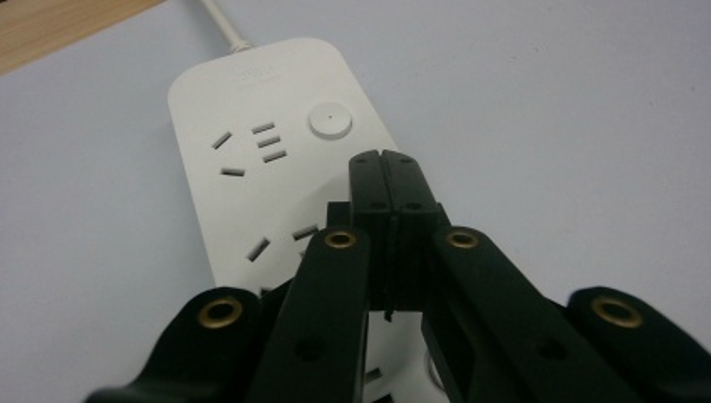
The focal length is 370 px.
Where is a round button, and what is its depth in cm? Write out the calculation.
Location: (329, 118)
Opposite edges: (309, 120), (351, 120)
Apparent size = 351 - 309 = 42 px
True size ~ 1.5 cm
Distance = focal length * true size / apparent size = 370 * 1.5 / 42 = 13.2 cm
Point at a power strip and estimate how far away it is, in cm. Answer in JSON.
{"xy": [275, 115], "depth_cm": 13.1}
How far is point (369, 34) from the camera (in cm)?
19.8
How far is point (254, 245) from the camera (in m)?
0.108
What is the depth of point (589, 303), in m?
0.061
